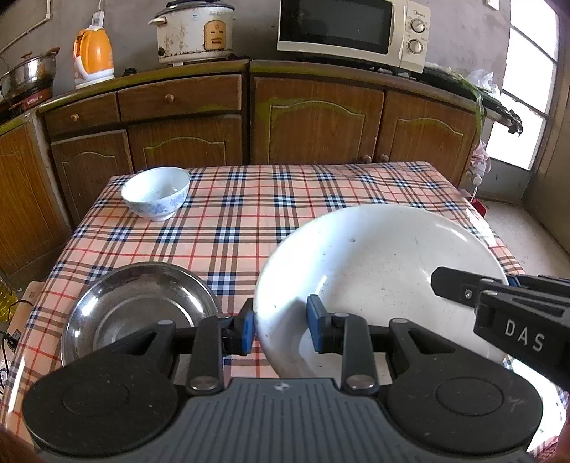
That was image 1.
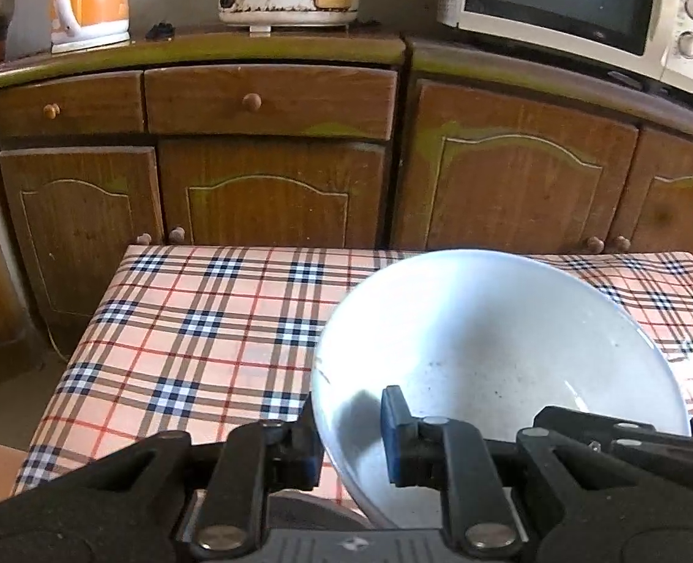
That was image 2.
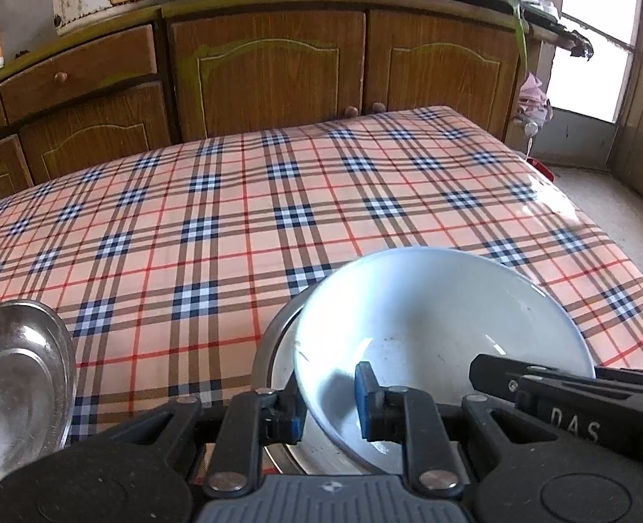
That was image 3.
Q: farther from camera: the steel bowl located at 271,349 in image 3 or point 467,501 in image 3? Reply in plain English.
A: the steel bowl located at 271,349 in image 3
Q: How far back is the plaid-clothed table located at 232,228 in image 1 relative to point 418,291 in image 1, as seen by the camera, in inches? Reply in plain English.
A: Around 10.8 inches, I think.
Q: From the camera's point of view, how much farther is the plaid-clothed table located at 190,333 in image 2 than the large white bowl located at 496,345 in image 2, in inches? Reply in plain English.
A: 10.3 inches behind.
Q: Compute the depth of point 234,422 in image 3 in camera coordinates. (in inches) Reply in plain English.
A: 3.2 inches, roughly.
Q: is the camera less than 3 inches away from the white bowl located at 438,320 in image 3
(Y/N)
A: N
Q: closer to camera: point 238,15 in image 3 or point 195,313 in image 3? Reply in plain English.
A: Point 195,313 in image 3.
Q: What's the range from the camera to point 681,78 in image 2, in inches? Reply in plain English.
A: 23.0 inches or so.
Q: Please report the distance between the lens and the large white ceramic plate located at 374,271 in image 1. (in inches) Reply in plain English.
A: 7.3 inches.
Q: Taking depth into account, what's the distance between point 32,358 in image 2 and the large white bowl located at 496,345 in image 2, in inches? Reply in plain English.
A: 43.9 inches
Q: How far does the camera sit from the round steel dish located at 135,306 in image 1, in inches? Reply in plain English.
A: I'd say 12.2 inches.
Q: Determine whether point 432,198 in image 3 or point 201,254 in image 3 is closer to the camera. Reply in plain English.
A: Point 201,254 in image 3.
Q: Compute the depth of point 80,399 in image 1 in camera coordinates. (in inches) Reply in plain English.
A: I'd say 1.7 inches.
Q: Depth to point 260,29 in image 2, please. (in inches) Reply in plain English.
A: Approximately 27.6 inches.
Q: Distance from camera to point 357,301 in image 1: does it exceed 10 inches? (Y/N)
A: N
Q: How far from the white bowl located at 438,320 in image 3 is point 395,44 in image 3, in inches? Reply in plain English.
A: Around 25.3 inches.
